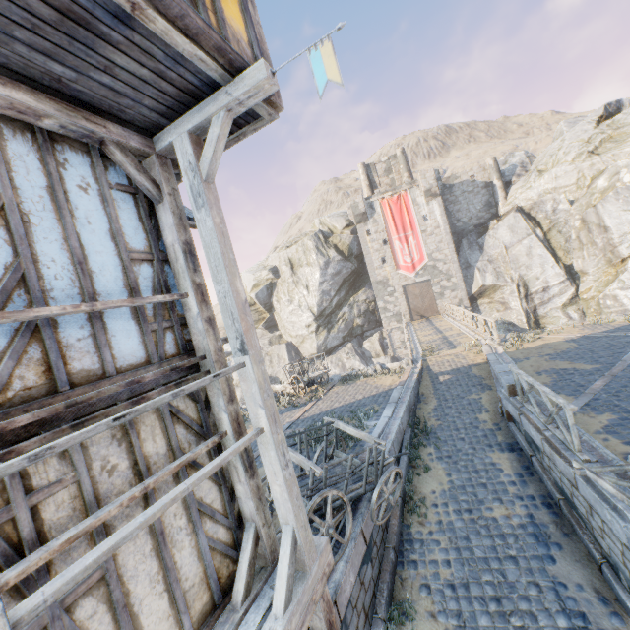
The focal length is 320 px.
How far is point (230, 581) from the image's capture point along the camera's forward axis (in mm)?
4043

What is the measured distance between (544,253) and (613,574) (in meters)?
29.9

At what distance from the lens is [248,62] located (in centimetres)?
355

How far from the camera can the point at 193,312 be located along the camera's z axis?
4176mm

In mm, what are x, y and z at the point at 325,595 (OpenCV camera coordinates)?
(134, 3636, 4090)

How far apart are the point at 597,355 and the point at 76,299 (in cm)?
1472

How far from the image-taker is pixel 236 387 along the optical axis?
124 ft

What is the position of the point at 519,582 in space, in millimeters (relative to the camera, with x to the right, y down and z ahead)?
(3949, 5167, 6090)

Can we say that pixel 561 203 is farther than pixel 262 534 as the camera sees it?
Yes

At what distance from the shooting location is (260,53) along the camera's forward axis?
12.9ft

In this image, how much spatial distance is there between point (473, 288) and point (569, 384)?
25289 mm

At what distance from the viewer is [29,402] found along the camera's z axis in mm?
2701

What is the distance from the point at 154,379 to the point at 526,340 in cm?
1641

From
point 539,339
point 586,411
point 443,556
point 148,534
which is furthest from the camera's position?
point 539,339

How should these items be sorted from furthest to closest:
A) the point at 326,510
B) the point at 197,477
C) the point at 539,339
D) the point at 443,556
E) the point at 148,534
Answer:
the point at 539,339 → the point at 443,556 → the point at 326,510 → the point at 148,534 → the point at 197,477

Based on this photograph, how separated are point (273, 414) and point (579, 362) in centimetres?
1188

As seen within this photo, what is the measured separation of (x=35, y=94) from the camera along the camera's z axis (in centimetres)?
296

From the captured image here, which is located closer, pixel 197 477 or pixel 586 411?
pixel 197 477

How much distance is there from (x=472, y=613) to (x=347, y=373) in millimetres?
11759

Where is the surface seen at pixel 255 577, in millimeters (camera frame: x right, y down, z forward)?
(-775, 3413, 4098)

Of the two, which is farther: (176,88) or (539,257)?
(539,257)

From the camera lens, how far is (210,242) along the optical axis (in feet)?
12.8

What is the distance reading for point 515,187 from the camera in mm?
32469
